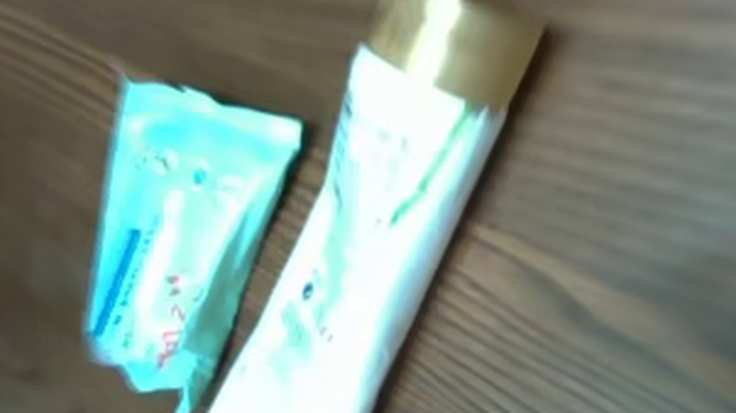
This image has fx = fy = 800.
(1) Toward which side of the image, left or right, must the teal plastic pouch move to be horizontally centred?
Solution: right
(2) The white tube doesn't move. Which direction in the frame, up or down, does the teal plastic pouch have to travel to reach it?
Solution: up
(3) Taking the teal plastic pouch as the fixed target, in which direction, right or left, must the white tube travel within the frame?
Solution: left
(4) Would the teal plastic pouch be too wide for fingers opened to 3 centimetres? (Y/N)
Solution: Y
